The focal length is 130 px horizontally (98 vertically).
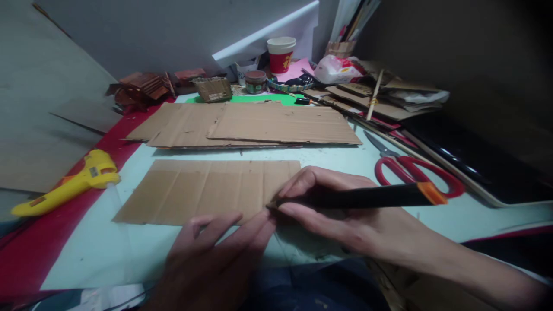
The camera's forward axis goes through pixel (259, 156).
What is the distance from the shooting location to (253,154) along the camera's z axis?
0.24m

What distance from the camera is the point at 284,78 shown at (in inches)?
15.91

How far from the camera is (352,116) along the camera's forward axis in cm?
29.2

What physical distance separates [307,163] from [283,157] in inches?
1.63

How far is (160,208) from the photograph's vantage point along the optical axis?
174 mm

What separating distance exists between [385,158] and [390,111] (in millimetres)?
125

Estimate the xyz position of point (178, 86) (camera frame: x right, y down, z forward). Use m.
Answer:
(-0.256, -0.291, 0.423)

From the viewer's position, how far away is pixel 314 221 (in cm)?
10.5

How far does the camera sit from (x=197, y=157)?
237 millimetres

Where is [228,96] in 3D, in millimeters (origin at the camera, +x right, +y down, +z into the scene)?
(-84, -213, 361)

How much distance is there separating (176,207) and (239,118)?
221 millimetres

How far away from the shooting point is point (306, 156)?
229 mm

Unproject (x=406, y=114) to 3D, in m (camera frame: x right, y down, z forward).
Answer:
(0.254, -0.095, 0.233)

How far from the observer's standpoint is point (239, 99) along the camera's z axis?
14.90 inches

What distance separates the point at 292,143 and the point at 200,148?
157 millimetres

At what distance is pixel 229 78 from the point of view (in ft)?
1.49
